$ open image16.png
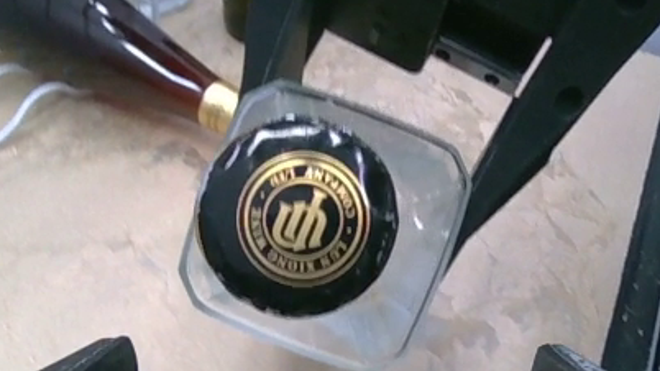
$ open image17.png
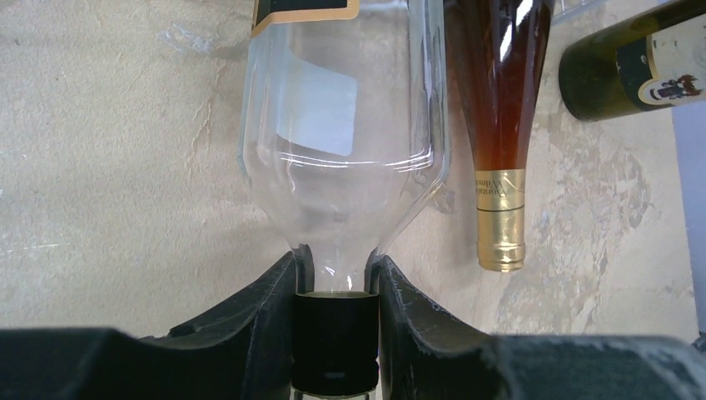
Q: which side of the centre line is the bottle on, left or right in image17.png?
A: right
